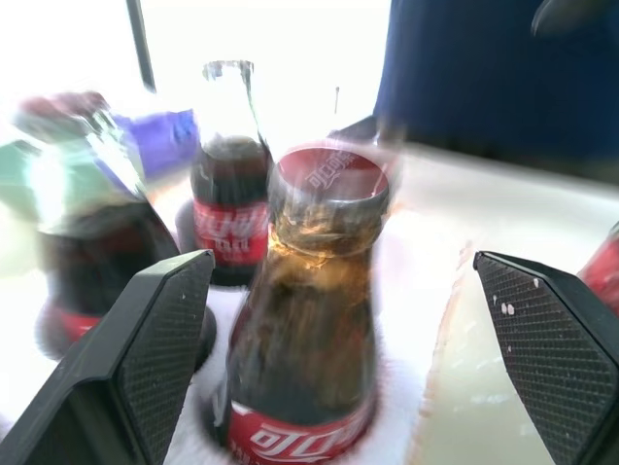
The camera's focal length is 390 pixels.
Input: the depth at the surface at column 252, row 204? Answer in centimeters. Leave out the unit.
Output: 22.4
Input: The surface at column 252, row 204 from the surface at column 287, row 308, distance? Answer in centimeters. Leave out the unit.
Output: 11.8
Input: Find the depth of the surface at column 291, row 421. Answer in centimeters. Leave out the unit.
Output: 12.5
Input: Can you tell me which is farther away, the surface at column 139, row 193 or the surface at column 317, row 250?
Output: surface at column 139, row 193
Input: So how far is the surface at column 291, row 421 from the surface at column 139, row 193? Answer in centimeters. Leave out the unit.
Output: 10.2
